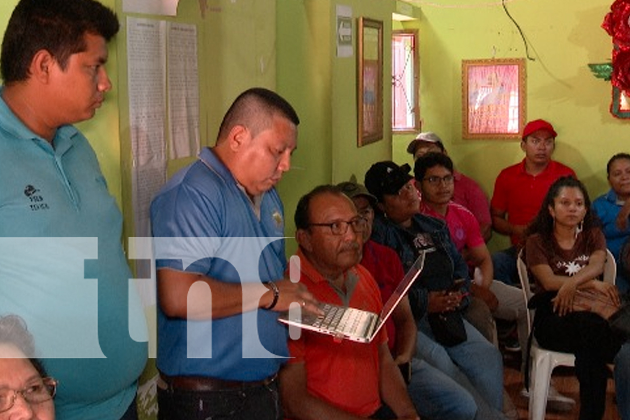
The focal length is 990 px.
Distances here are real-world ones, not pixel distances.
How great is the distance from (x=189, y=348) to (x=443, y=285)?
2.19 metres

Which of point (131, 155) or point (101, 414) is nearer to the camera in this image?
point (101, 414)

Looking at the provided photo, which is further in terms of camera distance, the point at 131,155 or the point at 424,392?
the point at 424,392

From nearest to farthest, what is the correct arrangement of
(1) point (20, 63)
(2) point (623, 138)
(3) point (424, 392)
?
(1) point (20, 63)
(3) point (424, 392)
(2) point (623, 138)

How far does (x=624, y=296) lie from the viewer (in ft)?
15.8

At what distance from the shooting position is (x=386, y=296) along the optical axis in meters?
4.10

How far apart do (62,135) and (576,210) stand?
325 centimetres

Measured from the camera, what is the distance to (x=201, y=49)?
135 inches

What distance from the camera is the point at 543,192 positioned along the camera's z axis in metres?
6.86

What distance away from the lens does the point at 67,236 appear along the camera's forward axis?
2.15 meters

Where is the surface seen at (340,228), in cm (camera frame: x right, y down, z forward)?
(8, 6, 334)

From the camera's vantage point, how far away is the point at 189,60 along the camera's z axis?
332 cm

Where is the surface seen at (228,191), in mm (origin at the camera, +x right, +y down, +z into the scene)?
(-225, -49, 2589)

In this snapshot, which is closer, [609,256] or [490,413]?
[490,413]

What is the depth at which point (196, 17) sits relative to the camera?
3.39m

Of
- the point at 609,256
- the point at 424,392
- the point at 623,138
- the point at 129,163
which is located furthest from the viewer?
the point at 623,138

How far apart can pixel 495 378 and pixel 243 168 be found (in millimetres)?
2217

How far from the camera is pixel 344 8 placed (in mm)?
5546

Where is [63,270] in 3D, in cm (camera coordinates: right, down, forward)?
(-55, 13, 215)

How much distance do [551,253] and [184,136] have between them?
2.33 m

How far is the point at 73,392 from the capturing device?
218 centimetres

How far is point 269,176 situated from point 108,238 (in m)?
0.54

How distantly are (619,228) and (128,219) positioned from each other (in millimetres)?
4309
